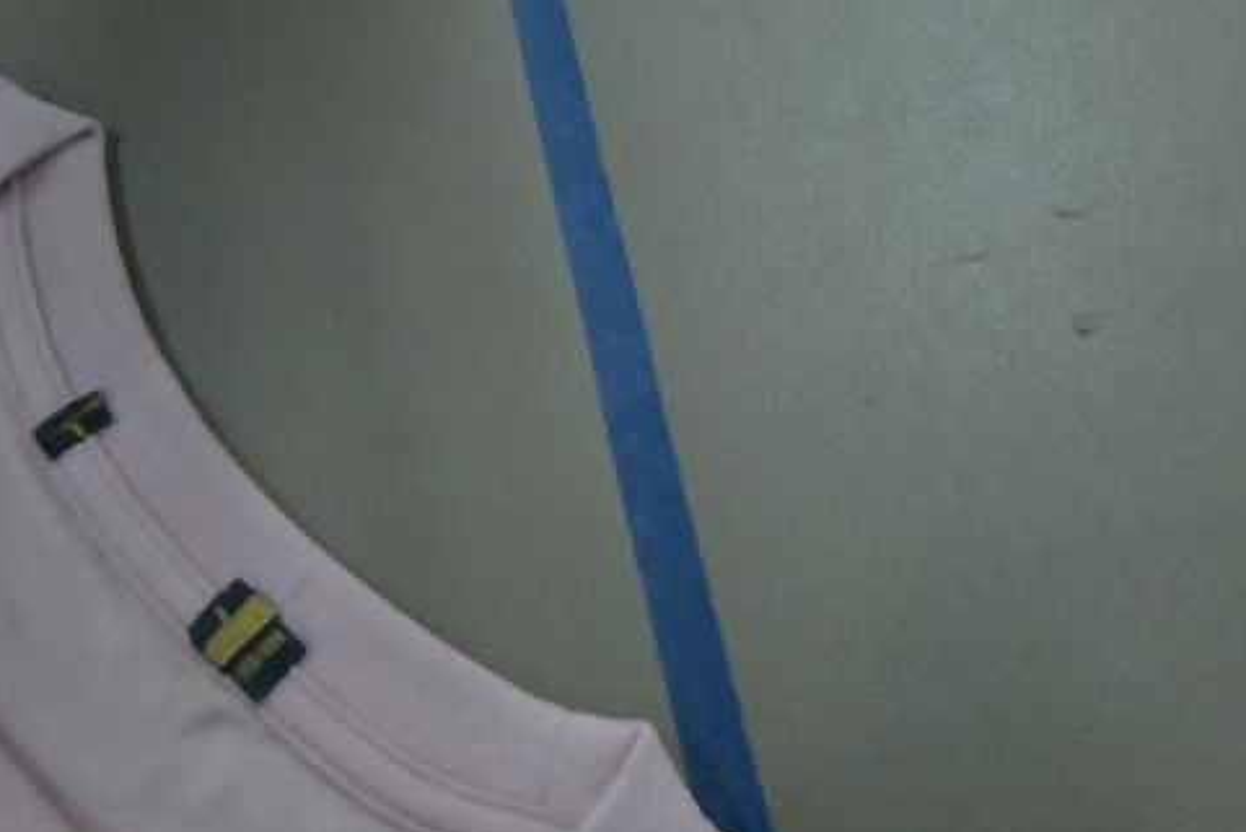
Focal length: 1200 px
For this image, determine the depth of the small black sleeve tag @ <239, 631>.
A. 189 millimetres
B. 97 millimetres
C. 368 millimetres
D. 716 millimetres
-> A
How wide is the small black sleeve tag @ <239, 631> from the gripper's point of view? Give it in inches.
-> 0.5 inches
